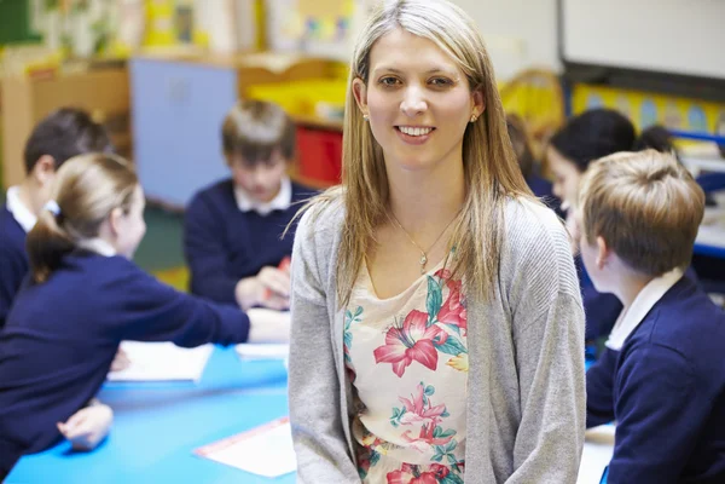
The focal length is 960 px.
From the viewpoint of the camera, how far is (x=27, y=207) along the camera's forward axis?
104 inches

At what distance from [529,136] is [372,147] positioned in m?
2.55

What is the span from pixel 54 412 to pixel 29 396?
0.07 metres

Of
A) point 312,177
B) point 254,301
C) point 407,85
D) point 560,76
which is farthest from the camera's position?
point 312,177

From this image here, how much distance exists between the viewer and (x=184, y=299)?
7.11 feet

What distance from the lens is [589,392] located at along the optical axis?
6.18 ft

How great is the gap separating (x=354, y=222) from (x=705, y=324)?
0.69 m

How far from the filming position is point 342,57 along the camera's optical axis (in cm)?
546

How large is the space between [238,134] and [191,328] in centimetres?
87

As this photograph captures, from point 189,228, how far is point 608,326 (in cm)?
135

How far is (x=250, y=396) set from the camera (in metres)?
2.16

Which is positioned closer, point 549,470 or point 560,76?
point 549,470

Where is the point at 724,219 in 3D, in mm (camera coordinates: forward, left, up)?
(2789, -1052, 65)

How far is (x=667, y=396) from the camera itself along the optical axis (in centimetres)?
163

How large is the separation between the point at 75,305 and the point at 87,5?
5473 mm

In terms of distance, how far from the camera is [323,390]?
59.4 inches

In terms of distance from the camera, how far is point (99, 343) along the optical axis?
2076mm

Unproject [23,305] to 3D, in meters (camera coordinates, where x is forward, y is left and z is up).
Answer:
(2.12, 0.75, -0.14)

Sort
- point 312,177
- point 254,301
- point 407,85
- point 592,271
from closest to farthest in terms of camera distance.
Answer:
1. point 407,85
2. point 592,271
3. point 254,301
4. point 312,177

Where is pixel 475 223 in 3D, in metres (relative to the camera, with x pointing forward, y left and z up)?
(1.40, -0.16, 0.03)

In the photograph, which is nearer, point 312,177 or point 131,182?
point 131,182

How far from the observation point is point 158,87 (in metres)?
5.91

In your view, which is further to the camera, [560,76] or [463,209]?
[560,76]
